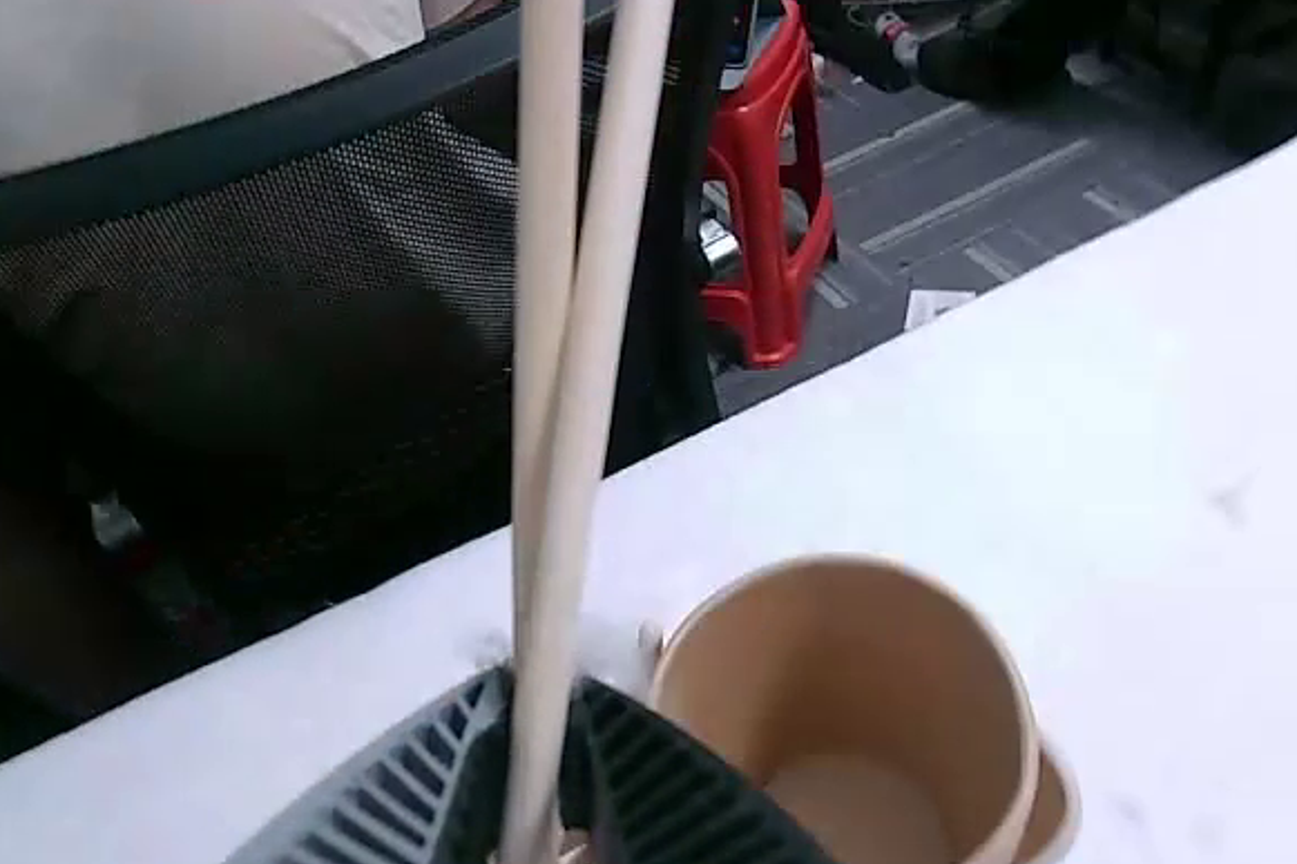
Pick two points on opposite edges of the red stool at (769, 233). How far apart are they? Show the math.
True span ≈ 33.3 cm
Edge pixels: (767, 365), (773, 39)
Span in the image = sqrt((773 - 767)^2 + (365 - 39)^2) = 326 px
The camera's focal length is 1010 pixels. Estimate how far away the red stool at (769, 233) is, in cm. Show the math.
Depth = focal length * true span / span in the image = 1010 * 33.3 / 326 = 103.2 cm
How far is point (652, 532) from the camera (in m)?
0.415
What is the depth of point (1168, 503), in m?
0.380
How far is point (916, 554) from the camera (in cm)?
38.7
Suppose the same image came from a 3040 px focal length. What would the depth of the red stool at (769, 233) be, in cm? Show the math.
Depth = focal length * true span / span in the image = 3040 * 33.3 / 326 = 310.5 cm
